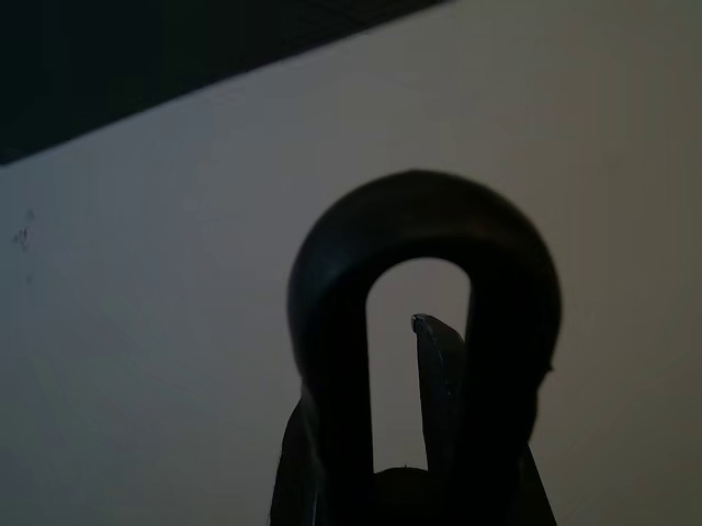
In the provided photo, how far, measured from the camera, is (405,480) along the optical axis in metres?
0.08

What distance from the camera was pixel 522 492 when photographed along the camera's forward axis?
0.216 feet

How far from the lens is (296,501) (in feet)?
0.24

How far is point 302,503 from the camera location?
0.07 meters

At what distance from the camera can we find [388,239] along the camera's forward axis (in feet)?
0.33

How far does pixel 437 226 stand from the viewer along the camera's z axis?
11.0cm

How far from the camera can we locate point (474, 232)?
0.13 metres

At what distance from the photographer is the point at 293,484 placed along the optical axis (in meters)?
0.07

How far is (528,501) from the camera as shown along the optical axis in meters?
0.07
